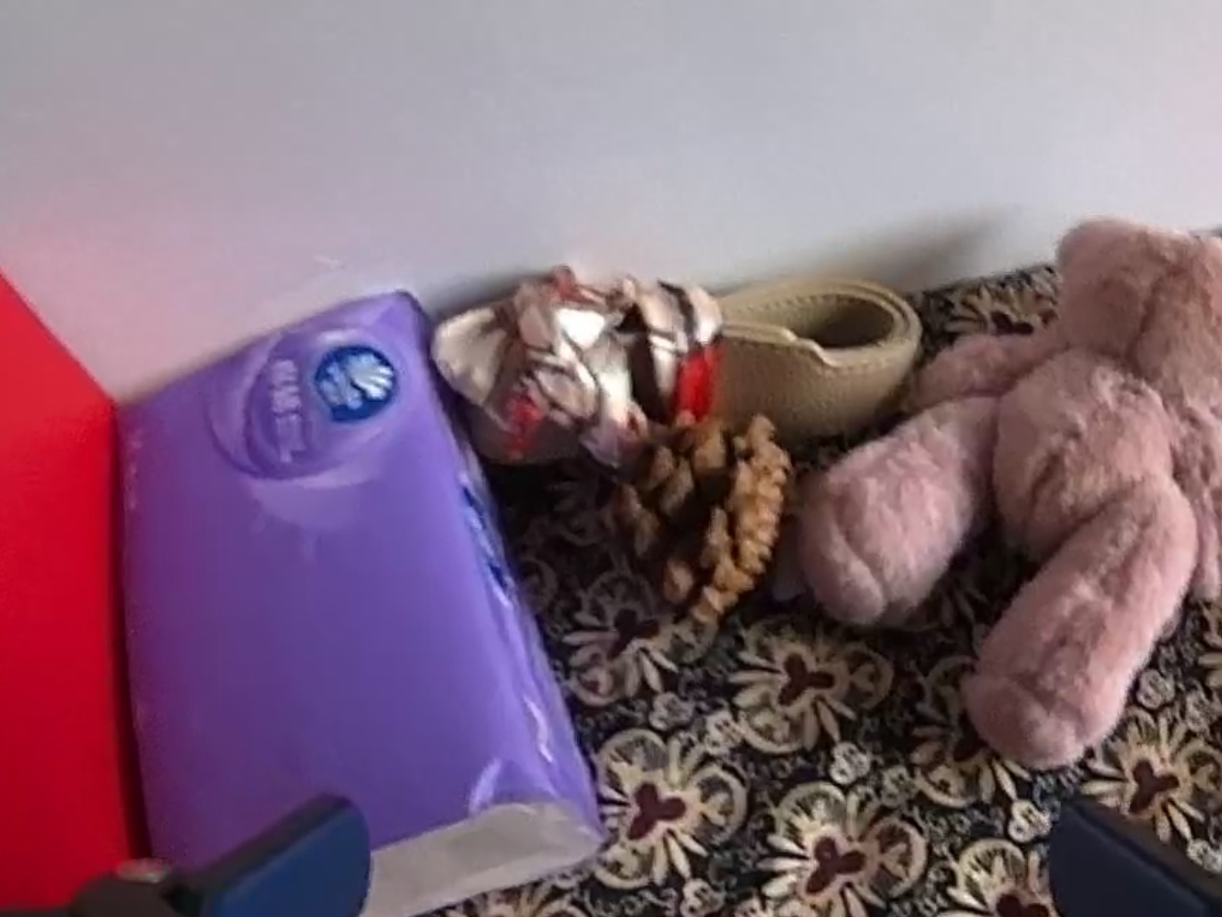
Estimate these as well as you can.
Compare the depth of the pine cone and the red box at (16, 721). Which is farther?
The pine cone.
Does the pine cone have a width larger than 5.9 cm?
No.
